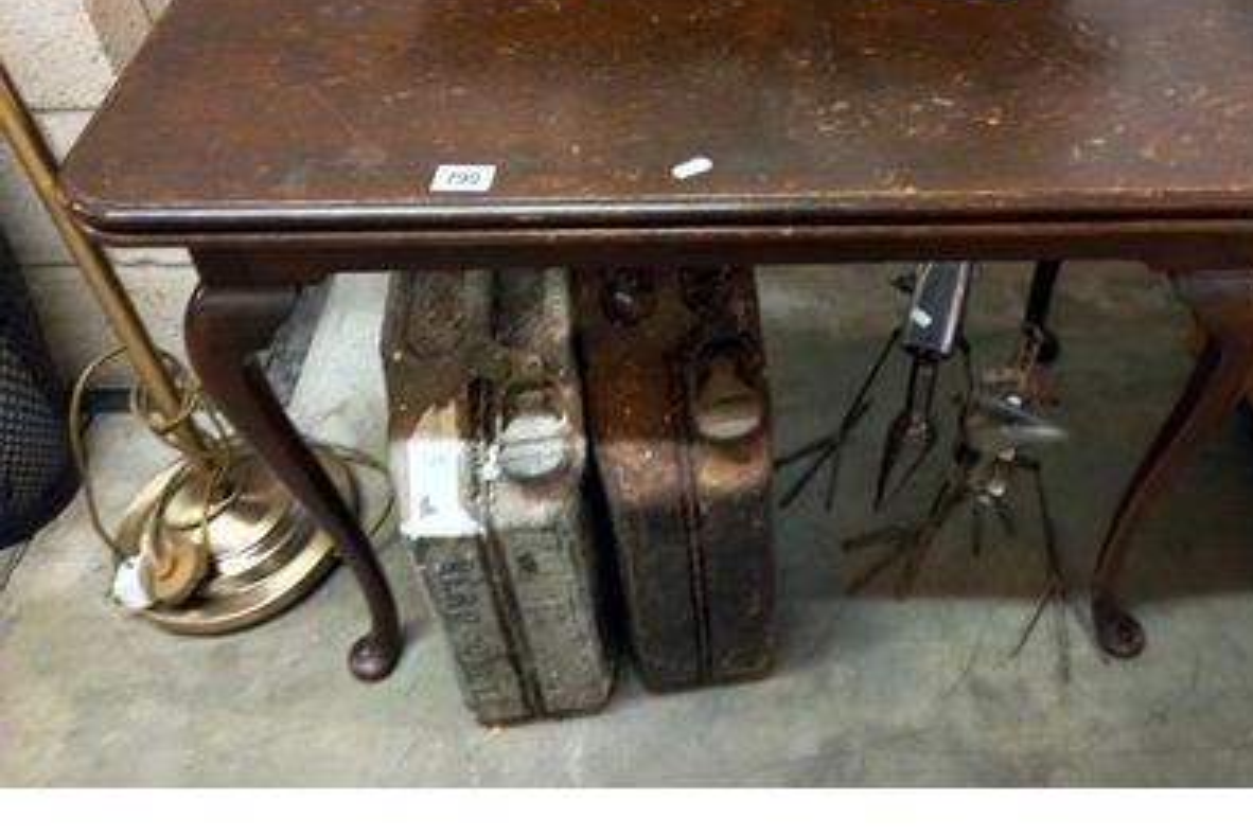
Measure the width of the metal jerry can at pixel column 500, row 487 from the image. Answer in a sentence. The real-world width of the metal jerry can at pixel column 500, row 487 is close to 0.156 m.
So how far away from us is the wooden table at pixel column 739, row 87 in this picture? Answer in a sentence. The wooden table at pixel column 739, row 87 sits 1.144 m from the camera.
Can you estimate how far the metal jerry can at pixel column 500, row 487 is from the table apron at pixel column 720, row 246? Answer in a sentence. The real-world distance between the table apron at pixel column 720, row 246 and the metal jerry can at pixel column 500, row 487 is approximately 0.317 m.
